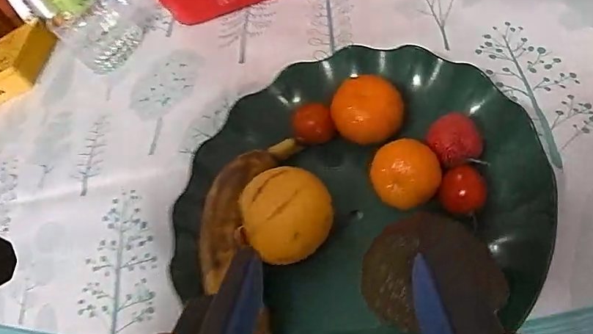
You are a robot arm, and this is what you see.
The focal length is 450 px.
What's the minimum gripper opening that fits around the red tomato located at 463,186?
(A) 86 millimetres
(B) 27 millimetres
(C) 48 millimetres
(B) 27 millimetres
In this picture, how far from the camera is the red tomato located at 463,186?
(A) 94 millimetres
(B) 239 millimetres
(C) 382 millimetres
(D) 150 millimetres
(B) 239 millimetres
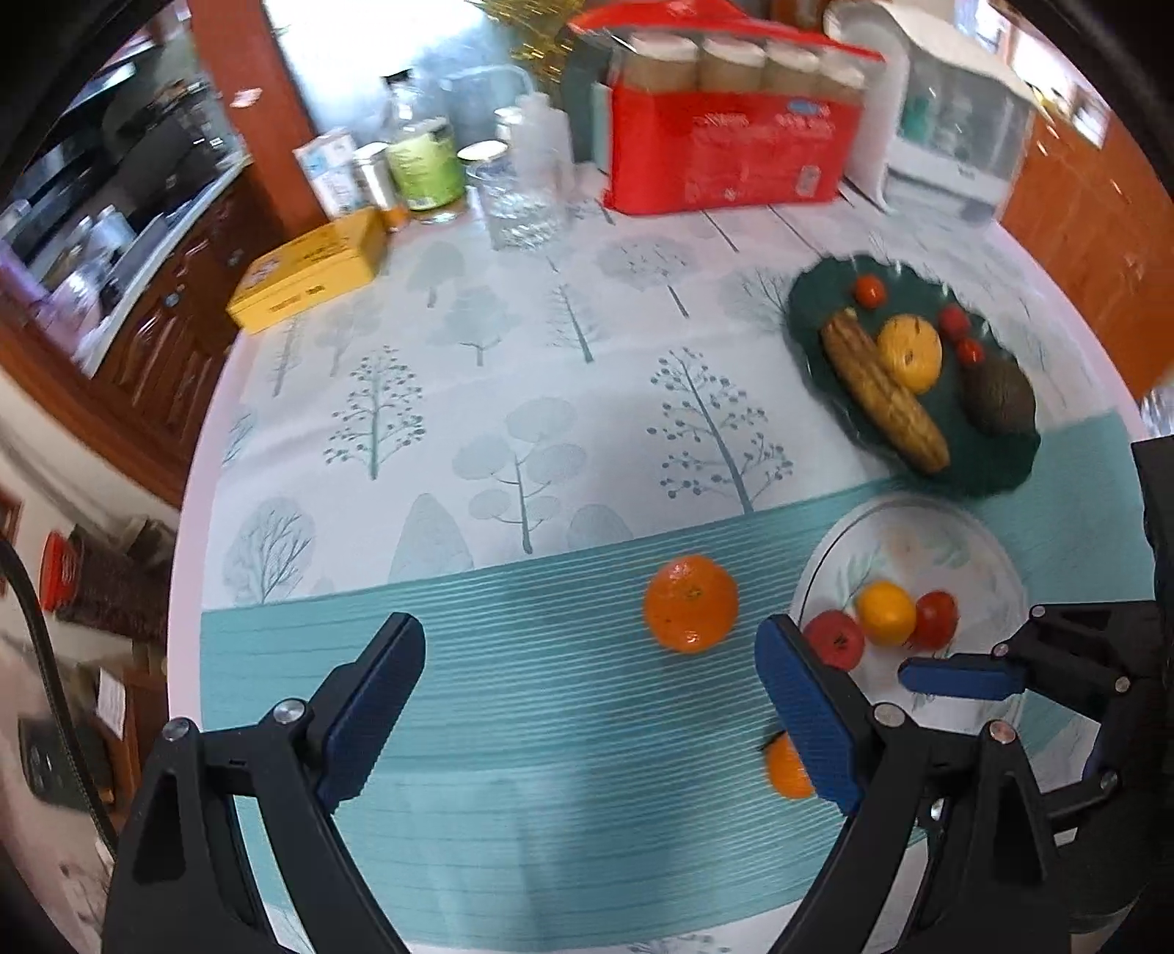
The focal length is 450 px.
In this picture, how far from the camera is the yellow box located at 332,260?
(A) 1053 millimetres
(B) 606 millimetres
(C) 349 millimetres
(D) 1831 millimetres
(C) 349 millimetres
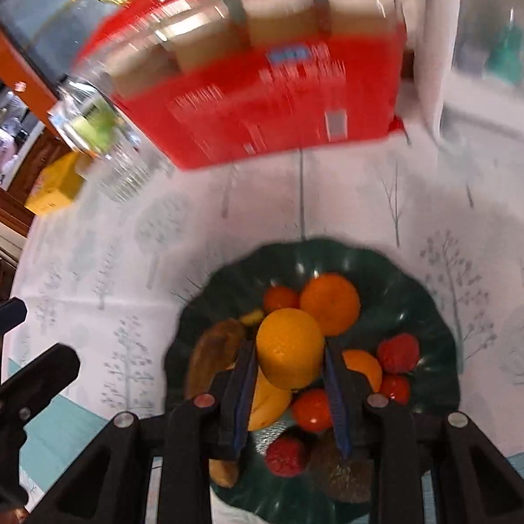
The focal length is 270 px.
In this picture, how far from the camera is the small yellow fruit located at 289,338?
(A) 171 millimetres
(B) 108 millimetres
(B) 108 millimetres
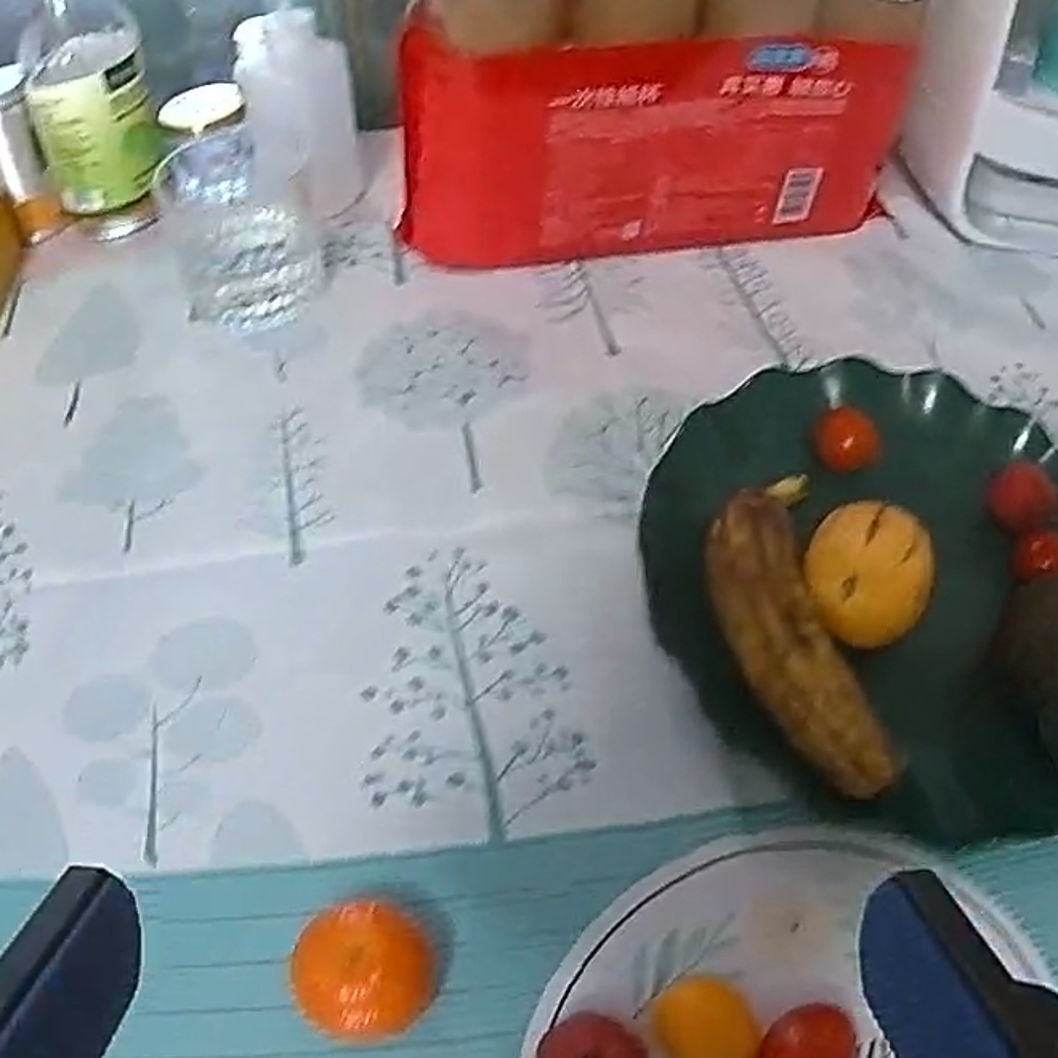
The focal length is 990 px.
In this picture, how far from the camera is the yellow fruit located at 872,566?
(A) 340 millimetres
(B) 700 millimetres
(A) 340 millimetres
